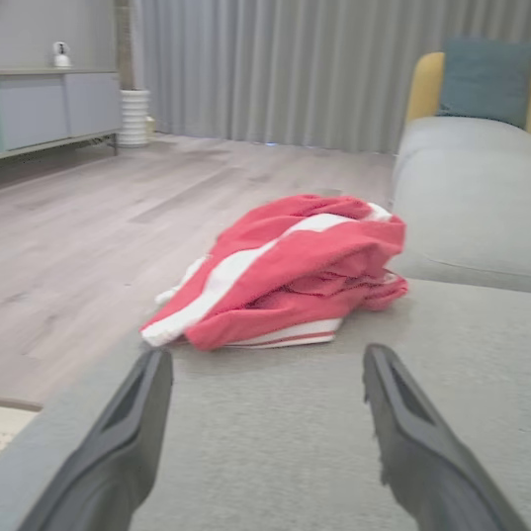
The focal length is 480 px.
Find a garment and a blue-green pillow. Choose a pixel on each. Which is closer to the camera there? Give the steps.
Garment: pixel (289, 272), depth ≈ 37.8 cm
Blue-green pillow: pixel (486, 64), depth ≈ 247.1 cm
Depths: 37.8 < 247.1
Closer: garment
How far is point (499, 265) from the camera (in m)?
0.678
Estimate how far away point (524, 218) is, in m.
0.793
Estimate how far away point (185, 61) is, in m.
3.770
